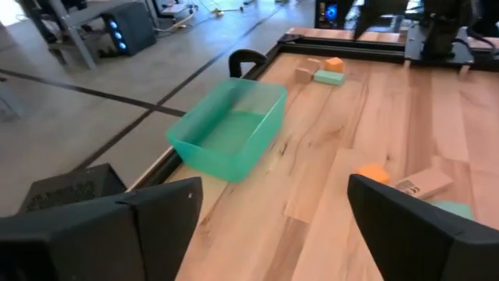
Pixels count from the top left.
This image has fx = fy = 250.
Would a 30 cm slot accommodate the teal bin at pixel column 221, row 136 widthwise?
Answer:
Yes
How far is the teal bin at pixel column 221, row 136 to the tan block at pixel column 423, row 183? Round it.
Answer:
32 cm
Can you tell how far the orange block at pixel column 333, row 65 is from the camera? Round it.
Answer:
56 cm
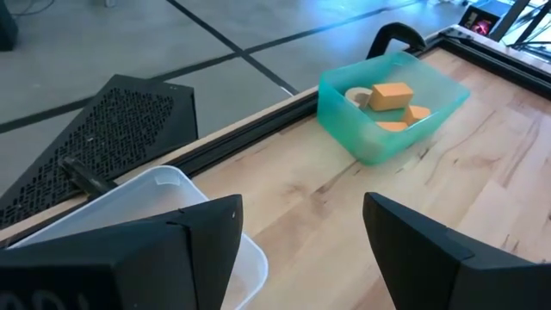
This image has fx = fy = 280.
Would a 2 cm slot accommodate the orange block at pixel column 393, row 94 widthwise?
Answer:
No
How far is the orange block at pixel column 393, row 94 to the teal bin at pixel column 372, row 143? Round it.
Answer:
14 cm
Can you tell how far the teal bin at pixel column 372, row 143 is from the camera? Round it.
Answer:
32 cm
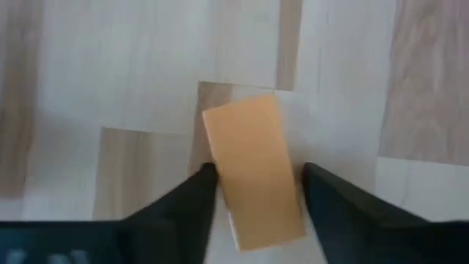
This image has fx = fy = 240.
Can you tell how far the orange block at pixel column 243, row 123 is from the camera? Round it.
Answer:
9 cm
